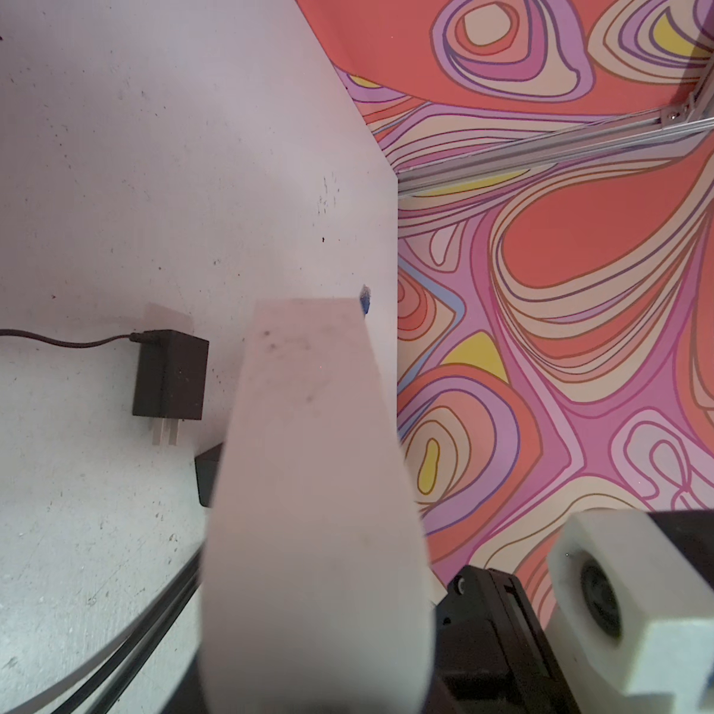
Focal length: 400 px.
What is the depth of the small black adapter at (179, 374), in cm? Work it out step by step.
Real size ≈ 4.1 cm
Edges: (136, 373), (206, 375)
Apparent size = √((206 − 136)² + (375 − 373)²) = 70 px
Distance from the camera = focal length × real size / apparent size = 400 × 4.1 / 70 = 23.4 cm
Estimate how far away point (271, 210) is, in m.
0.38
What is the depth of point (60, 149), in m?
0.20
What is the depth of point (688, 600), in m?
0.09
